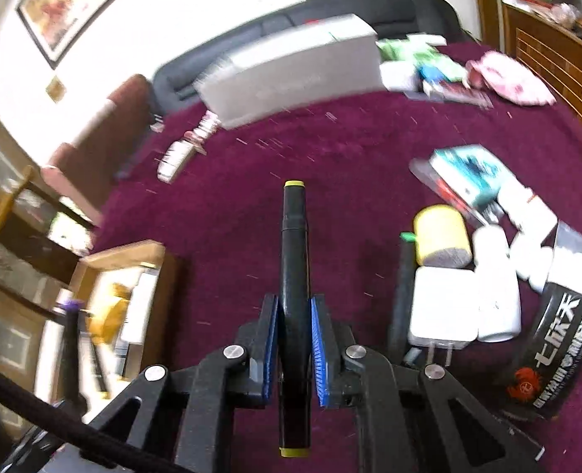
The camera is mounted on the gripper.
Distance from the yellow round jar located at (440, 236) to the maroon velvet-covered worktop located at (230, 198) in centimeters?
23.3

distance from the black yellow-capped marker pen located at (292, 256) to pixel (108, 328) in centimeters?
26.1

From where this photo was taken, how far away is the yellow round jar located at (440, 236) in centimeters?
15.0

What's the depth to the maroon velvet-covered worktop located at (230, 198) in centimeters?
30.1

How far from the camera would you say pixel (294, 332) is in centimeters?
10.1

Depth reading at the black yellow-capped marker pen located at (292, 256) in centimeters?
11.8

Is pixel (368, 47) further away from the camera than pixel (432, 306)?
yes

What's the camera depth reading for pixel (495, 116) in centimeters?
22.6

